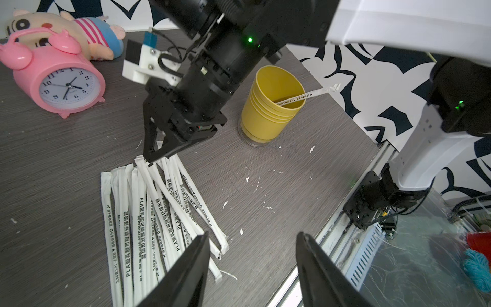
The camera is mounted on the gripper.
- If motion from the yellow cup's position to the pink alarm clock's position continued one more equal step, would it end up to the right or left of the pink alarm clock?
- Left
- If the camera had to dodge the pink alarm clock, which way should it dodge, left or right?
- Right
